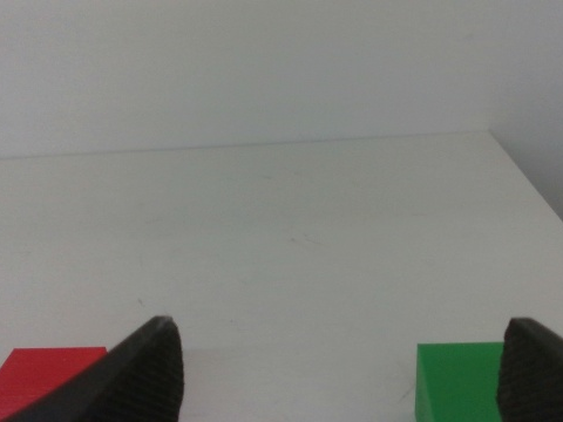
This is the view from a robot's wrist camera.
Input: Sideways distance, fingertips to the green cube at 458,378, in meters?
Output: Roughly 0.061 meters to the right.
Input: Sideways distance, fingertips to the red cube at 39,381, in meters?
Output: Roughly 0.138 meters to the left.
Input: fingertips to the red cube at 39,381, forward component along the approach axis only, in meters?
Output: Looks like 0.110 meters.
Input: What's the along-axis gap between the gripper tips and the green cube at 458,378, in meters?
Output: Roughly 0.106 meters.
